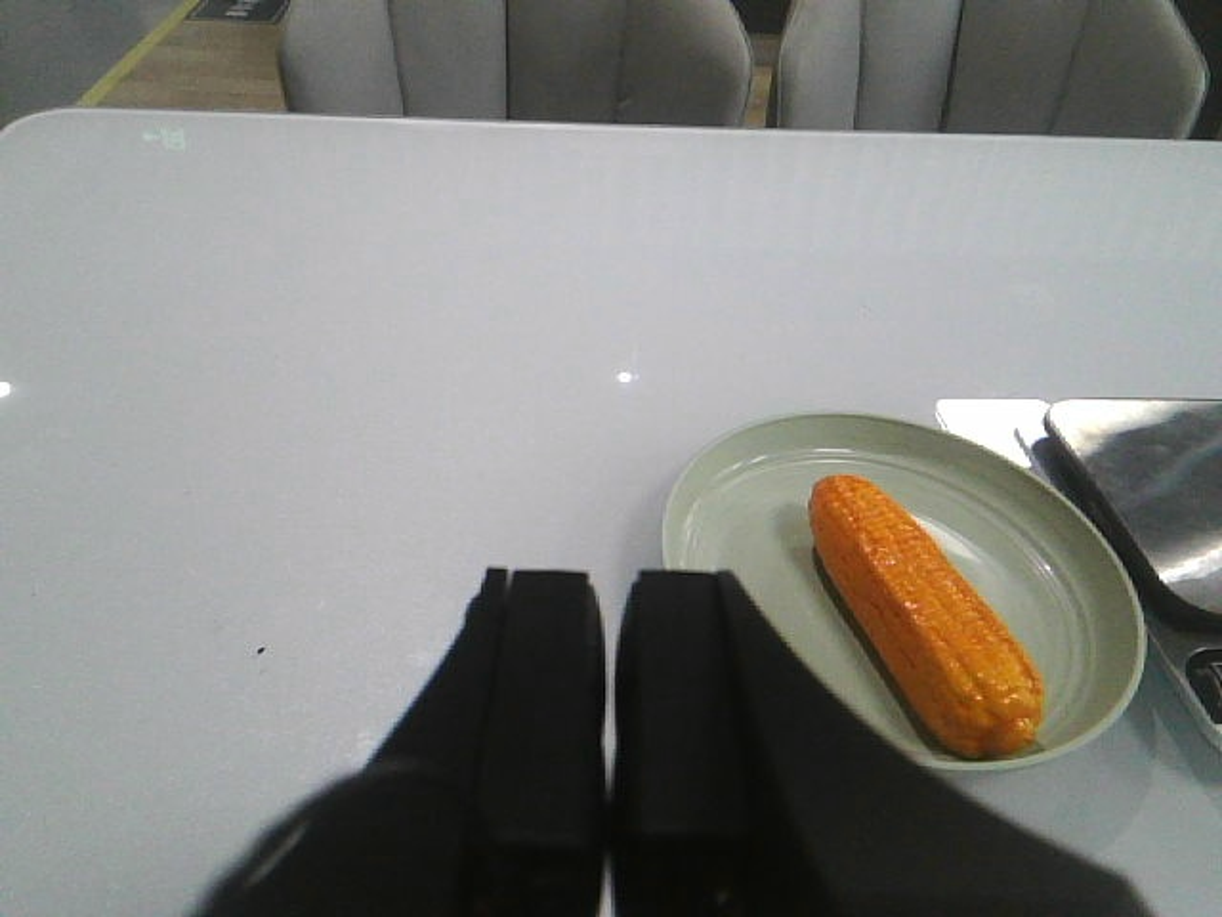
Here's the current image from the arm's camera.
Would a gripper entering from the right border of the photo reach the corn seen at (961, 669) sooner than one entering from the left border? Answer: yes
Sweeping your eyes across from the right edge, would the corn seen at (961, 669) be seen before or after the midpoint? Answer: before
